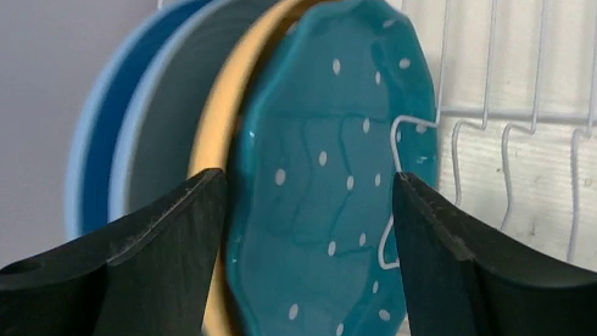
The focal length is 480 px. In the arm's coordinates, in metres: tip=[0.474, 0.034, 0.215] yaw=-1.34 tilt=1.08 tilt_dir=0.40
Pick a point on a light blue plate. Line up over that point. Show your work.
Light blue plate: pixel (100, 121)
Spot straight below the gripper: (407, 196)
Offset right in the picture ≈ -0.086 m
Offset up in the picture ≈ 0.024 m
Picture right, in the arm's axes = (cos(yaw), sin(yaw)) = (cos(-1.34), sin(-1.34)) = (0.229, -0.973)
Picture up, in the arm's axes = (-sin(yaw), cos(yaw)) = (0.973, 0.229)
Move = offset right × picture right + offset up × picture up = -0.086 × (0.229, -0.973) + 0.024 × (0.973, 0.229) = (0.004, 0.089) m
Target = tip + move = (0.474, 0.034) + (0.004, 0.089) = (0.478, 0.123) m
Distance to move = √(0.004² + 0.089²) = 0.089 m
Already lined up (within 0.02 m)? 0.089 ≥ 0.02, so no
